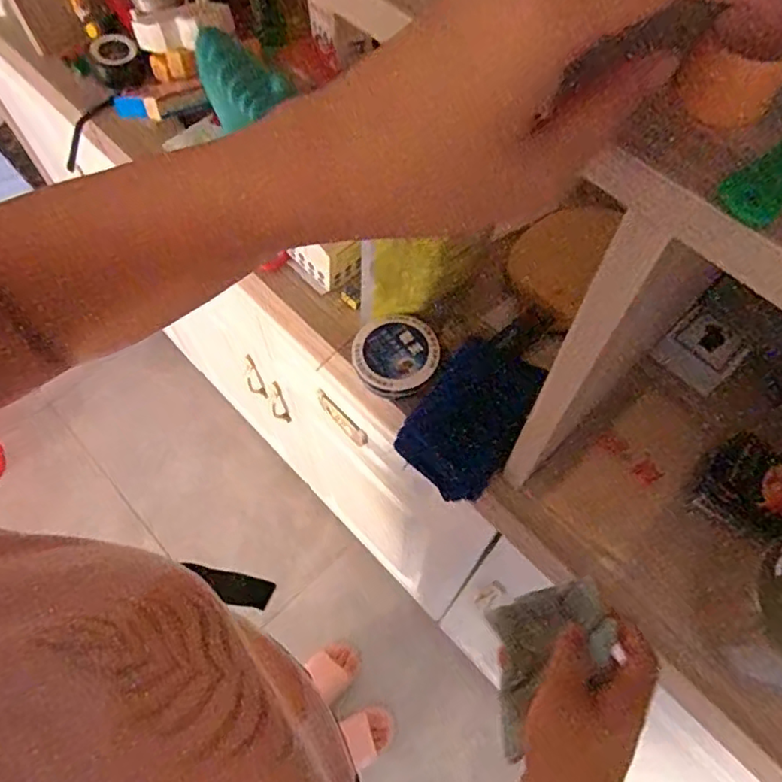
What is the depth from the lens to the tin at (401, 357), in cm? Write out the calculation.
Edge pixels: (351, 356), (441, 356)
Physical size across the line of sight ≈ 7.7 cm
Size in pixels = 441 - 351 = 90 px
Focal length ≈ 600 px
Distance from the camera = focal length × physical size / size in pixels = 600 × 7.7 / 90 = 51.3 cm
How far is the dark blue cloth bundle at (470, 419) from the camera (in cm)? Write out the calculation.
Edge pixels: (538, 366), (443, 499)
Physical size across the line of sight ≈ 13.7 cm
Size in pixels = √((538 - 443)² + (499 - 366)²) = 163 px
Distance from the camera = focal length × physical size / size in pixels = 600 × 13.7 / 163 = 50.4 cm
